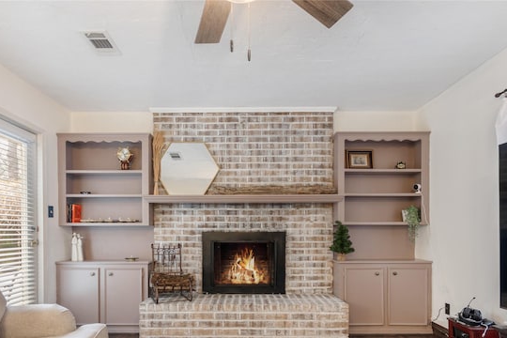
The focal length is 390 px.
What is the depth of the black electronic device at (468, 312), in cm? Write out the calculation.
Endpoints: (474, 296), (474, 325)
True size ≈ 22.1 cm
Size in the image = 325 - 296 = 29 px
Depth = focal length · true size / size in the image = 390 · 22.1 / 29 = 297.2 cm
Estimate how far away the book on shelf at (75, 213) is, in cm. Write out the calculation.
Endpoints: (74, 203), (74, 222)
True size ≈ 22.0 cm
Size in the image = 222 - 203 = 19 px
Depth = focal length · true size / size in the image = 390 · 22.0 / 19 = 451.6 cm
